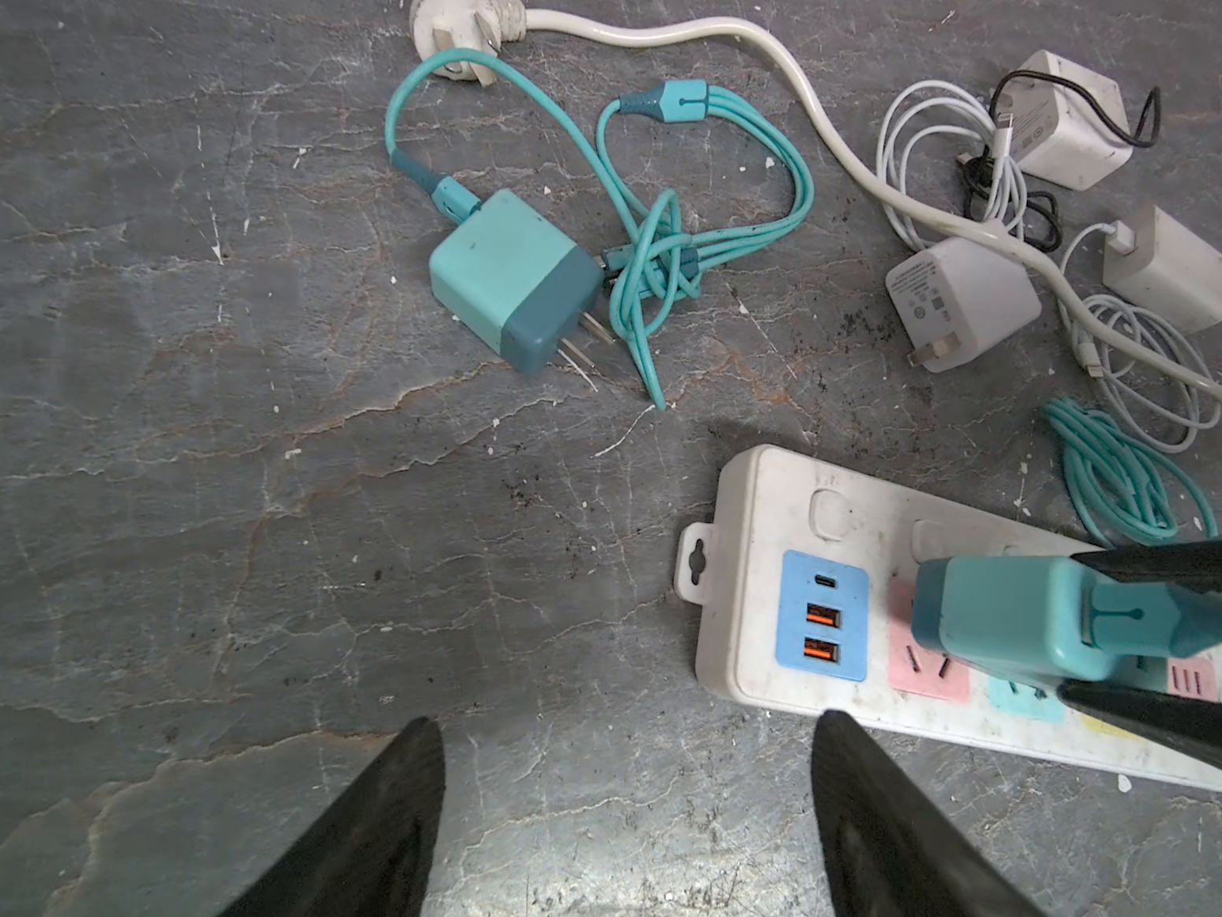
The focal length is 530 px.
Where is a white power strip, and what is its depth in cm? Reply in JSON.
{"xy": [818, 542], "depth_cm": 17.8}
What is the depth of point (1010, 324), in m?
0.236
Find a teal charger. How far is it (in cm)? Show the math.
Location: (517, 282)
Edges: (454, 230), (571, 327)
Size in the image = sqrt((571 - 454)^2 + (327 - 230)^2) = 152 px
Physical size ≈ 4.7 cm
Depth = focal length * physical size / size in the image = 530 * 4.7 / 152 = 16.4 cm
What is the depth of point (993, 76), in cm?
32.9
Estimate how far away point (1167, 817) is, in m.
0.229
